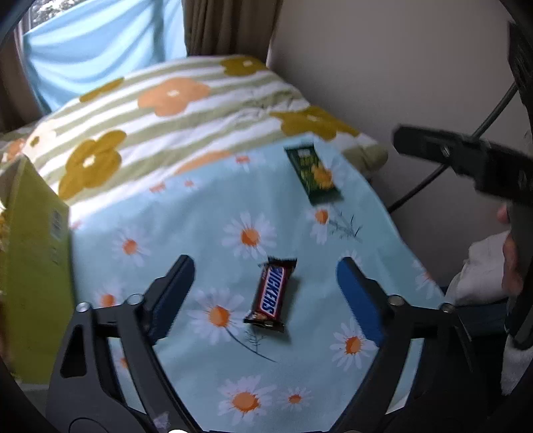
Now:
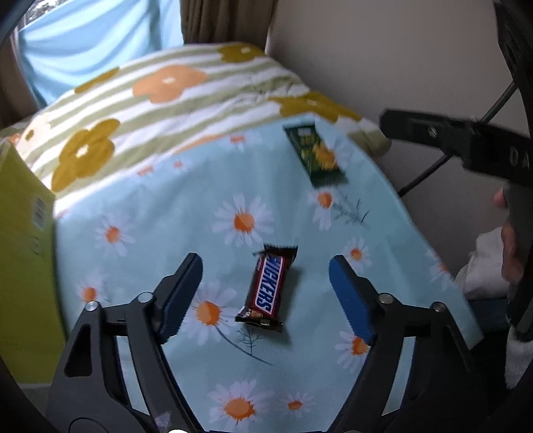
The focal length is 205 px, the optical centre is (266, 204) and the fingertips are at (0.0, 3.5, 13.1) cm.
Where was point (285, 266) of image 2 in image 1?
[286, 276]
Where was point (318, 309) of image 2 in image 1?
[317, 313]
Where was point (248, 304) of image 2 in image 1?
[254, 308]
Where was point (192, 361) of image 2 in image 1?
[204, 360]
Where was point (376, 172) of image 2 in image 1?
[369, 190]
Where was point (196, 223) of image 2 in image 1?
[206, 238]
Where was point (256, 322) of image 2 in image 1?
[261, 324]
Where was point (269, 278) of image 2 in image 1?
[272, 285]
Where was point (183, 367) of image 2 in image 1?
[196, 366]
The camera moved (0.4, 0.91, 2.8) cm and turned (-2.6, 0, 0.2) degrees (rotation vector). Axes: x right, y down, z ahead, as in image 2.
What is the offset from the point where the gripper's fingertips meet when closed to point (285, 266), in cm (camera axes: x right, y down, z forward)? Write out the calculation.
Same point in image 1: (286, 276)
Lens distortion: small
With the camera's turn undone = (286, 276) rotated by (2.6, 0, -0.2) degrees = (286, 266)
Parallax in x = 286 - 285 = 1 px, too small to triangulate
Estimated depth ≈ 17.9 cm
Right of the camera ≈ 1.8 cm
Down from the camera ≈ 5.7 cm
From the fingertips = (right, down, depth) - fingertips = (1.8, 5.7, 17.9) - (0.0, 3.5, 13.1) = (1.8, 2.2, 4.8) cm
Between the fingers? no
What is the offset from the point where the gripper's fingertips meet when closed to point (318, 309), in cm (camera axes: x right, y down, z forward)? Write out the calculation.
Same point in image 1: (317, 313)
Lens distortion: too large to triangulate
Estimated depth ≈ 16.9 cm
Right of the camera ≈ 4.9 cm
Down from the camera ≈ 9.9 cm
From the fingertips = (right, down, depth) - fingertips = (4.9, 9.9, 16.9) - (0.0, 3.5, 13.1) = (4.9, 6.4, 3.8) cm
Between the fingers? no
